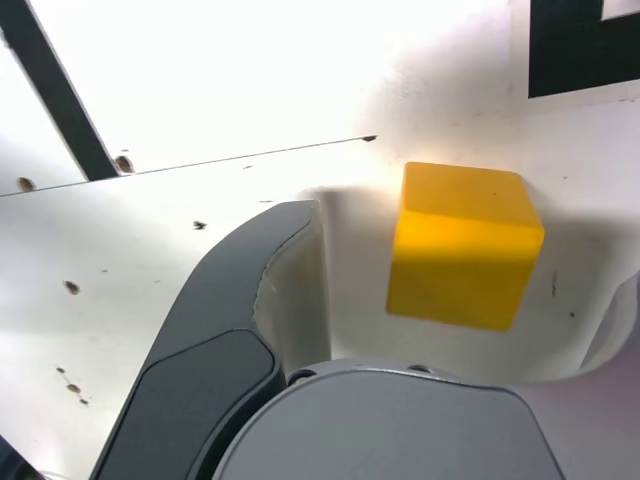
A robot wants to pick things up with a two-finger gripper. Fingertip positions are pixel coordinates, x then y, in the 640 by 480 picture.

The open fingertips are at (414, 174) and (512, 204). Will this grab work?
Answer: No

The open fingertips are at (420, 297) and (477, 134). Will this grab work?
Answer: Yes

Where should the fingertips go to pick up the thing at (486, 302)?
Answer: [[362, 222], [543, 246]]

